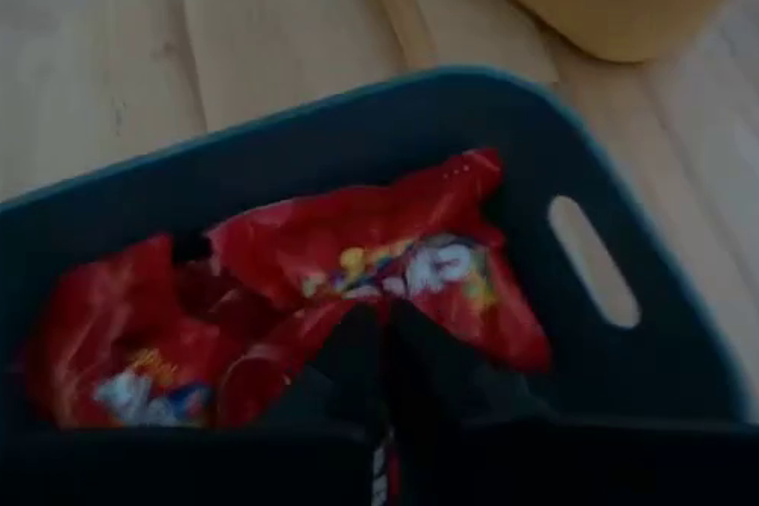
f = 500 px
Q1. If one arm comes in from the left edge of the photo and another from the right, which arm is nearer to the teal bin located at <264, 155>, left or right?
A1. left

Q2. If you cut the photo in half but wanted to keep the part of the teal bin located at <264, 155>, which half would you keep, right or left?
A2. left

